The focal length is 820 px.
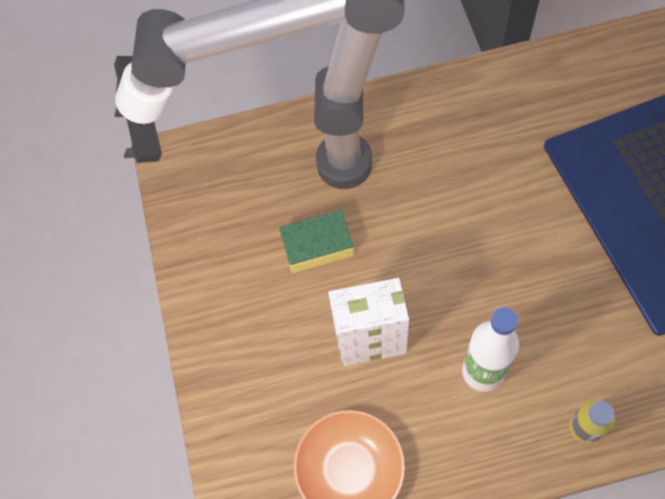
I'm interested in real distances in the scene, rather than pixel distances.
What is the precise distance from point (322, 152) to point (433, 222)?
0.207 meters

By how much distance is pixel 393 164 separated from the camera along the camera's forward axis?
51.87 inches

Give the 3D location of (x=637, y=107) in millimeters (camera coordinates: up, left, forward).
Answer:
(229, -494, 1319)

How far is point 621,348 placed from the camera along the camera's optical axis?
3.851 feet

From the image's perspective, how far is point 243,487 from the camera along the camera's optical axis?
112.7cm

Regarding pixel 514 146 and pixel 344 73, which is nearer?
pixel 344 73

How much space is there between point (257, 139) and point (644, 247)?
632mm

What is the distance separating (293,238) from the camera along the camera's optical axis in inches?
48.57

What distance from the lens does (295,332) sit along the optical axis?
121.3 centimetres

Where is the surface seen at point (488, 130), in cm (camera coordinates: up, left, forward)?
(19.5, -25.5, 133.3)

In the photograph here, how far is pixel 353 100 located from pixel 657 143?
0.519m

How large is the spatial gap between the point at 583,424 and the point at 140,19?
2.555 feet

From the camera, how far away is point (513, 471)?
111.4 cm

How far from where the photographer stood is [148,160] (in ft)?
3.806

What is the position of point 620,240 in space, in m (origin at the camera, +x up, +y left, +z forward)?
(0.013, -0.434, 1.228)

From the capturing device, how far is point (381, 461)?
1.124 meters

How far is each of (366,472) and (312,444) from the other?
0.083 m

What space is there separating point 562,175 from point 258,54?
1371 mm

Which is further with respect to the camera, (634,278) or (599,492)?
(599,492)

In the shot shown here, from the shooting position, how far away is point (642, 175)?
4.163ft

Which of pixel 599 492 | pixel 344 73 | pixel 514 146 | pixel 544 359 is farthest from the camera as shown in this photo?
pixel 599 492

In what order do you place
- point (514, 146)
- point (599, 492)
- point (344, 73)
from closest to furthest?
point (344, 73) → point (514, 146) → point (599, 492)
